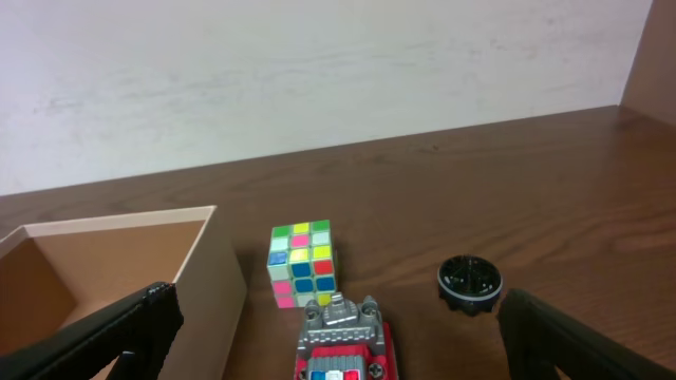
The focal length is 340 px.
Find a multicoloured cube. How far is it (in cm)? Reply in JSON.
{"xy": [301, 263], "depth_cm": 28.1}
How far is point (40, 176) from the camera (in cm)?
60.8
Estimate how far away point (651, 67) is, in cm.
54.3
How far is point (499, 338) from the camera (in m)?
0.257
